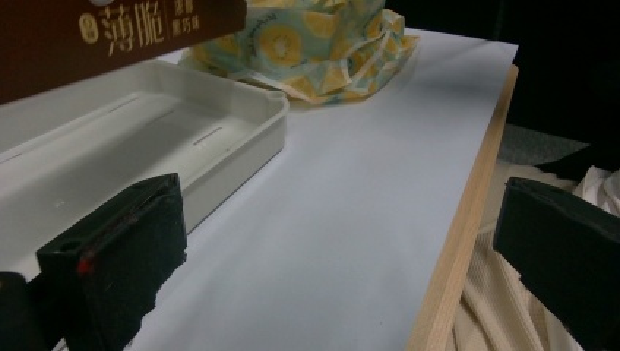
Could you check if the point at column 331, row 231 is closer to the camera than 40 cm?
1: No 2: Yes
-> 2
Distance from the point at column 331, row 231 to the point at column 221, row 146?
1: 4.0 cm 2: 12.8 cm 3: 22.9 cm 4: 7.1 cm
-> 2
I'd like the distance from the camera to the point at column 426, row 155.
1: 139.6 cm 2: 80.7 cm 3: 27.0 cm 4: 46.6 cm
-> 3
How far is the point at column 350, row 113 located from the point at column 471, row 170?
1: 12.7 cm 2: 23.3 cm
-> 1
